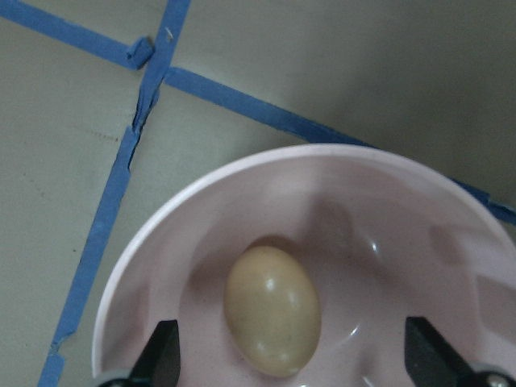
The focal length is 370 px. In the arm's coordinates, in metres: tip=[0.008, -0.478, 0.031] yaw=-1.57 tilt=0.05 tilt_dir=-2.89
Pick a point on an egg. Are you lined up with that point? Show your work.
Egg: pixel (271, 300)
Where the gripper would land: (289, 328)
Offset right in the image ~ -0.008 m
Offset up in the image ~ 0.013 m
Image right, in the arm's axes = (cos(yaw), sin(yaw)) = (cos(-1.57), sin(-1.57)) = (0.001, -1.000)
Image up, in the arm's axes = (-sin(yaw), cos(yaw)) = (1.000, 0.001)
Move = offset right * image right + offset up * image up = -0.008 * (0.001, -1.000) + 0.013 * (1.000, 0.001) = (0.013, 0.008) m
Goal = tip + move = (0.008, -0.478) + (0.013, 0.008) = (0.021, -0.470) m
Distance to move = sqrt(0.013**2 + 0.008**2) = 0.015 m
Lined up (within 0.02 m)? 0.015 < 0.02, so yes
